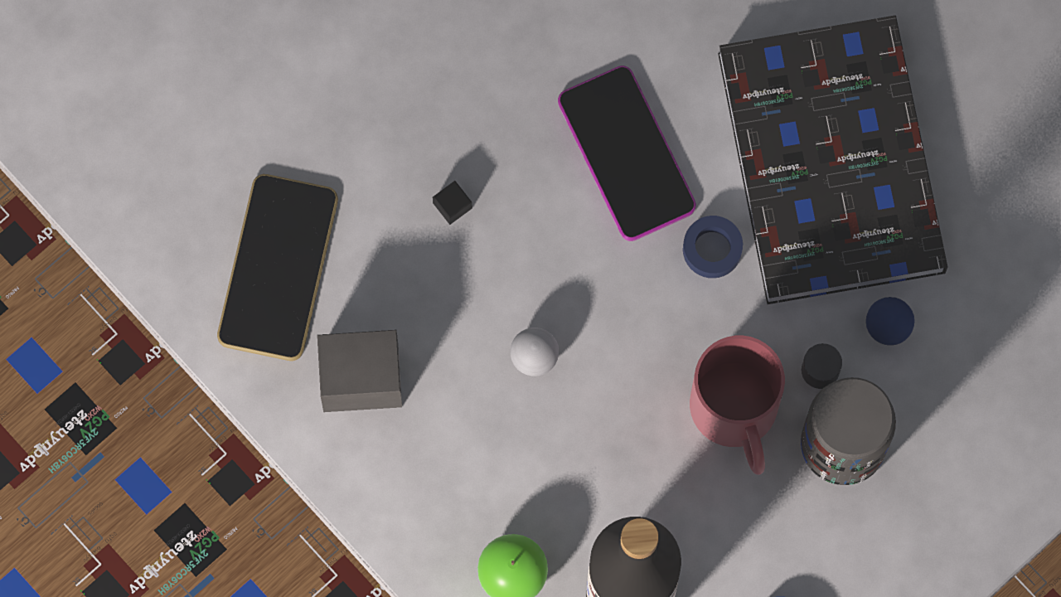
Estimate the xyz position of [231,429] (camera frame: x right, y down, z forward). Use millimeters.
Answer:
(-309, 136, 4618)

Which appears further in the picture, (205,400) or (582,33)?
(205,400)

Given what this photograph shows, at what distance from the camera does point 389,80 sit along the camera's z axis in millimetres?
3998

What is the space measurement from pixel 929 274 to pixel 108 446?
1040mm

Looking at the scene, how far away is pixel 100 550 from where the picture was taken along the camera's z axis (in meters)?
4.588

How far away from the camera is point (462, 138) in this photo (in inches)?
156.94

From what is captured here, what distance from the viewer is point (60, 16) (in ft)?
13.157

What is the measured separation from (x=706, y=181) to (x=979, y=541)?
401 mm

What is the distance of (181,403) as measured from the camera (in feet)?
15.170

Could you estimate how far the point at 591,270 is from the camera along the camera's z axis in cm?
395.9

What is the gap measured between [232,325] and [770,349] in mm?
479

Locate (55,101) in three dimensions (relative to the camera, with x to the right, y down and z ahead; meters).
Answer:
(-0.424, -0.176, 3.992)

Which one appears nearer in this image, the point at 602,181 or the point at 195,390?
the point at 602,181

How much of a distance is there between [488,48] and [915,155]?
394 mm

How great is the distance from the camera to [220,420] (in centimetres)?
462.0

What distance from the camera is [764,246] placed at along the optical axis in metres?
3.939

